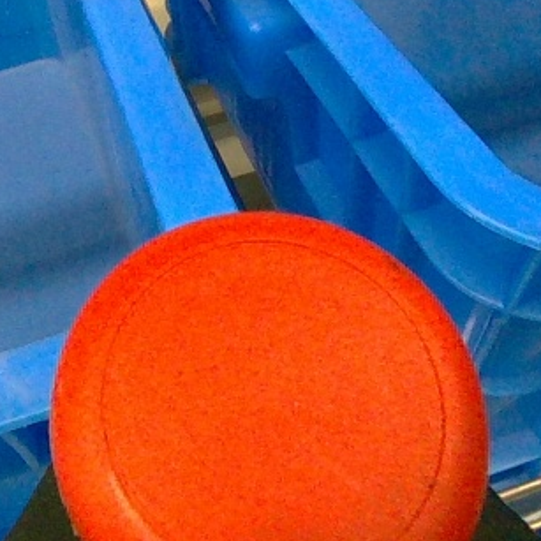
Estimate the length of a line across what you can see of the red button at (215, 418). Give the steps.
True size ≈ 3.9 cm
Opposite edges: (51, 418), (487, 418)
Size in the image = 487 - 51 = 436 px
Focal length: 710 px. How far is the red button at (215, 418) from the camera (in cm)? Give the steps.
Depth = focal length × true size / size in the image = 710 × 3.9 / 436 = 6.4 cm
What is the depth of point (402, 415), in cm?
6.1
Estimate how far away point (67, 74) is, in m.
0.422
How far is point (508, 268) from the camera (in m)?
0.138
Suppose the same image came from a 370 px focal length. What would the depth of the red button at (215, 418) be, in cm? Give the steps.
Depth = focal length × true size / size in the image = 370 × 3.9 / 436 = 3.3 cm
